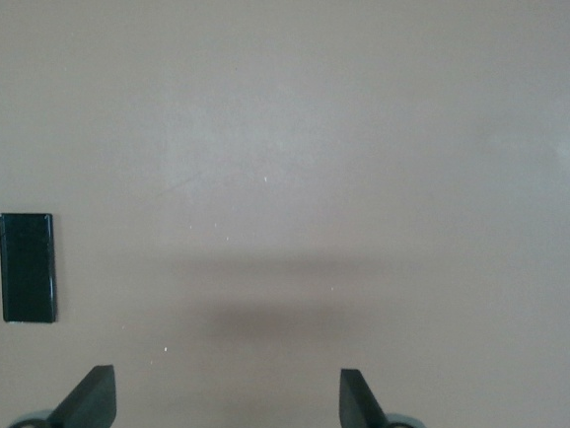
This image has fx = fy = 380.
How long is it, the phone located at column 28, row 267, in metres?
0.155 metres
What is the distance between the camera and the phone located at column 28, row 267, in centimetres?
53.3 centimetres
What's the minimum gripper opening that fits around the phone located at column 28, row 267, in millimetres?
76 millimetres
